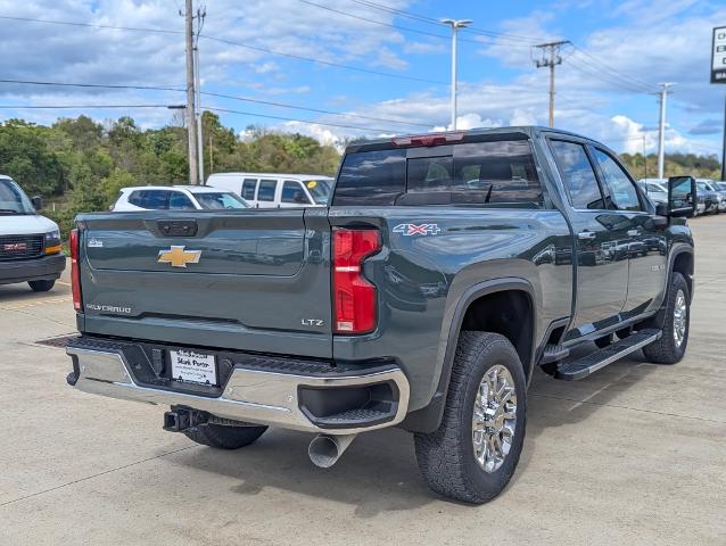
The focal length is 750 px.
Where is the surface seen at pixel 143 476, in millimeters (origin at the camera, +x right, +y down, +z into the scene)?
(-1309, 1214, 4512)

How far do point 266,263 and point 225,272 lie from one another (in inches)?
9.8

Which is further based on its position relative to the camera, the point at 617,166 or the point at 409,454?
the point at 617,166

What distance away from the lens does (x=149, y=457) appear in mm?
4820

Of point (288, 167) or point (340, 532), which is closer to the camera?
point (340, 532)

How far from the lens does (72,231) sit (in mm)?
4281

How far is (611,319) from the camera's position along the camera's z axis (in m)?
5.67

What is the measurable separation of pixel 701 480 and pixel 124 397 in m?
3.21

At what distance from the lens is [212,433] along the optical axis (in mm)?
4816

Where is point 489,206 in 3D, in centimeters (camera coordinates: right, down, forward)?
(83, -44, 494)

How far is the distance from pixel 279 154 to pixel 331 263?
71056mm

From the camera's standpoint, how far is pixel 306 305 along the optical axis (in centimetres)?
334

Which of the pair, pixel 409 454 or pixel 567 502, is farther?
pixel 409 454

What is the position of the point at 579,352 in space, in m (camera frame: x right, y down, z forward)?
(1.99, 0.73, 6.92)

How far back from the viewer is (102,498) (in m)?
4.17

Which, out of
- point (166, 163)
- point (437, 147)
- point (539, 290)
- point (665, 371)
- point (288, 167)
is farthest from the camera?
point (288, 167)

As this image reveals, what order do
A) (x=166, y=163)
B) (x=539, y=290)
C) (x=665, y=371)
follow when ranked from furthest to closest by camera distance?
(x=166, y=163) → (x=665, y=371) → (x=539, y=290)

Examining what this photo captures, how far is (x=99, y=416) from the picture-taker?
570 cm

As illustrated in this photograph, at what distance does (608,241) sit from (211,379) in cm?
307

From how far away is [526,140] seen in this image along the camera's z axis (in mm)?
4996

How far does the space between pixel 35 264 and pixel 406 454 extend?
872cm

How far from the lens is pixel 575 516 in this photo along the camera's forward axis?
3.79 meters

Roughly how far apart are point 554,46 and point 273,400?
54853 millimetres
